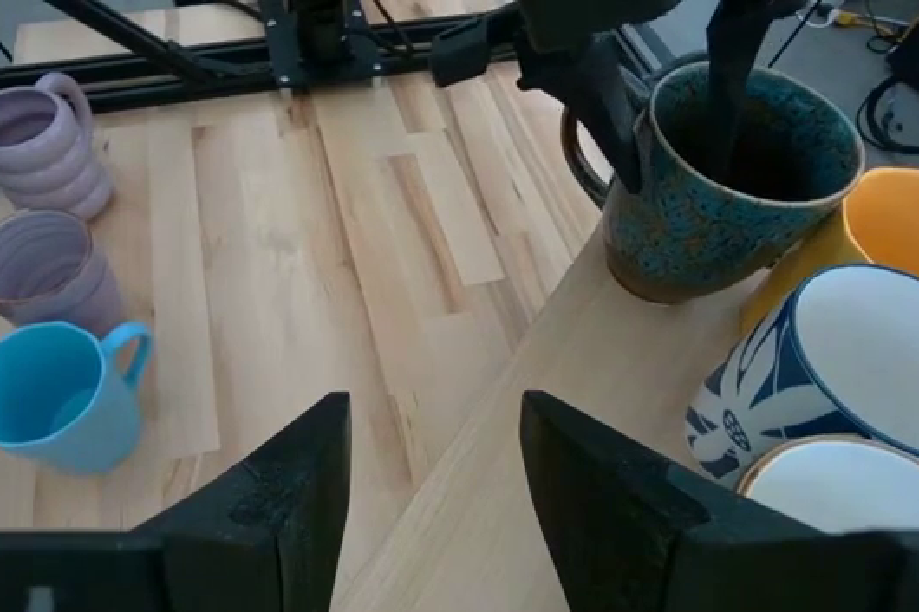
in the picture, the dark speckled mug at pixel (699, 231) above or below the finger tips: above
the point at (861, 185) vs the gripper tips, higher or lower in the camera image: higher
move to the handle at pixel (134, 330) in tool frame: left 192 mm, then down 94 mm, then forward 272 mm
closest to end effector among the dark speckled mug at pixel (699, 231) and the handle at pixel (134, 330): dark speckled mug
